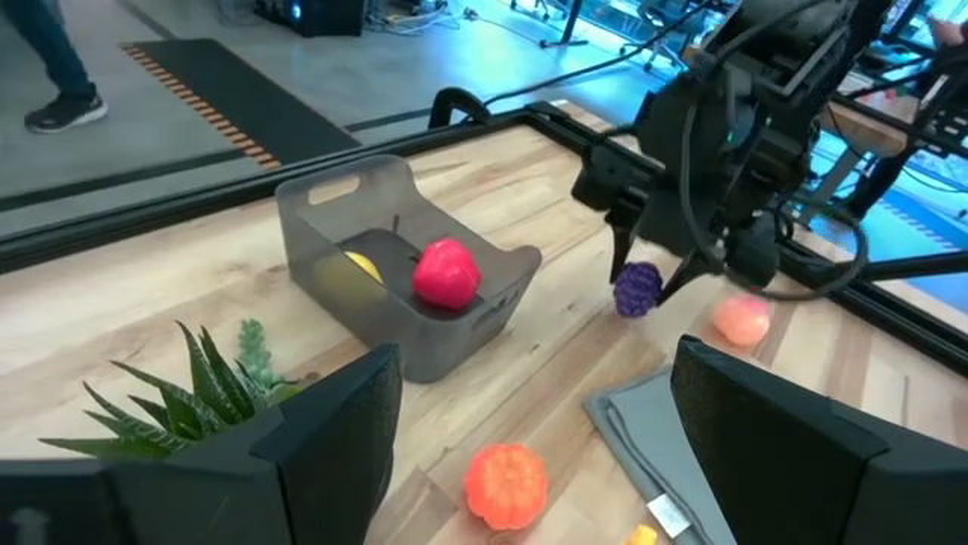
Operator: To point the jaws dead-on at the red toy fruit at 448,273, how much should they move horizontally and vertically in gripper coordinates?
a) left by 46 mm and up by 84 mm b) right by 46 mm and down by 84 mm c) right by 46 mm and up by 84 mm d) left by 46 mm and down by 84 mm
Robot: d)
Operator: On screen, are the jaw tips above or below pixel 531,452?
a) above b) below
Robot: a)
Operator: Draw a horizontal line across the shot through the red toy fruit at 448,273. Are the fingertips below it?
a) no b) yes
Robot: b)
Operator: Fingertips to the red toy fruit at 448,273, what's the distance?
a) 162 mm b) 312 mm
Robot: b)
